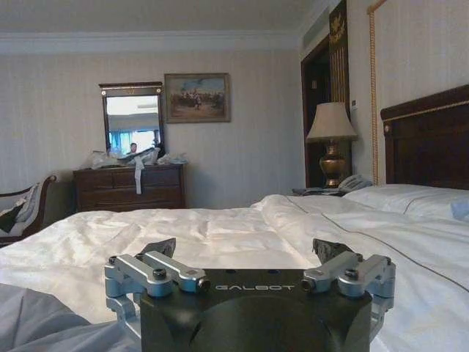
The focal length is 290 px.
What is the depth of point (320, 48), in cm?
308.8
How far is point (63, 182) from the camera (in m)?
3.006
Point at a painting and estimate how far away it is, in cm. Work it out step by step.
Position in the image: (198, 97)
Endpoints: (165, 98), (229, 98)
Size in pixels = 229 - 165 = 64 px
Real size ≈ 79.2 cm
Depth = focal length · real size / size in pixels = 290 · 79.2 / 64 = 358.9 cm
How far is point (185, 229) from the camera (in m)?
1.222
